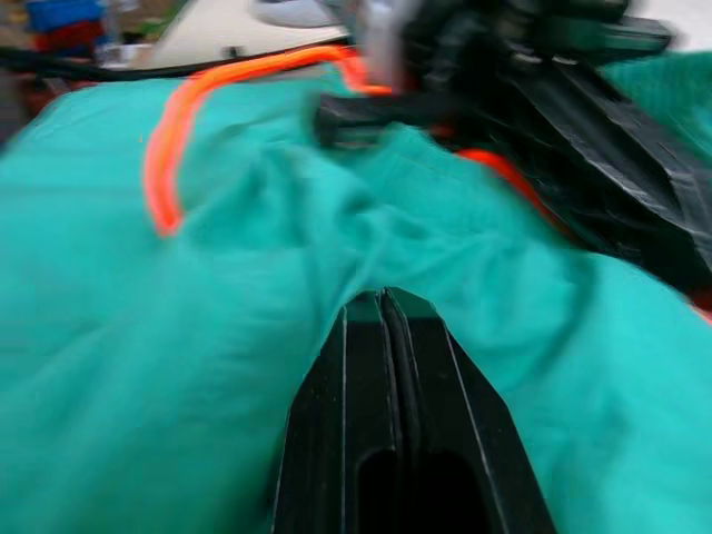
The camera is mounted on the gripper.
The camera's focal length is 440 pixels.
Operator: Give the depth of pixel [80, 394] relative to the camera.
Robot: about 74 mm
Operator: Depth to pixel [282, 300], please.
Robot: about 88 mm
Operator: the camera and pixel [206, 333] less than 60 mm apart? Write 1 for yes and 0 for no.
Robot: 0
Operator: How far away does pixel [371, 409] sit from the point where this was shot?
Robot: about 61 mm
